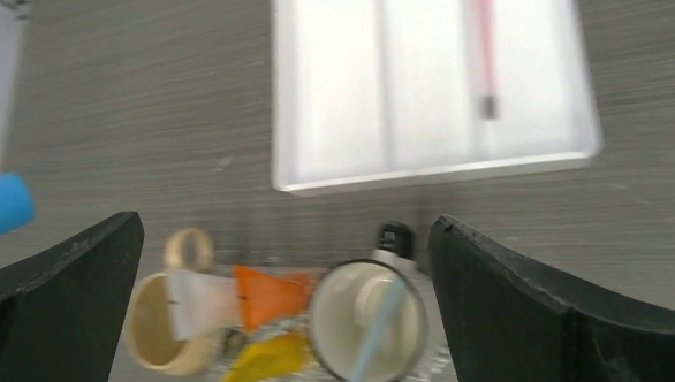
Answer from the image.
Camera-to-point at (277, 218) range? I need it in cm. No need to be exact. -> ~52 cm
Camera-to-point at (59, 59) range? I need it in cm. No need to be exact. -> ~71 cm
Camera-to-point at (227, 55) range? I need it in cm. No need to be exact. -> ~58 cm
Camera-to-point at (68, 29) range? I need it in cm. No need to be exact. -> ~71 cm
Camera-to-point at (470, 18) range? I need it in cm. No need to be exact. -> ~47 cm
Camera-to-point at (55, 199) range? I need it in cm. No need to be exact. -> ~66 cm
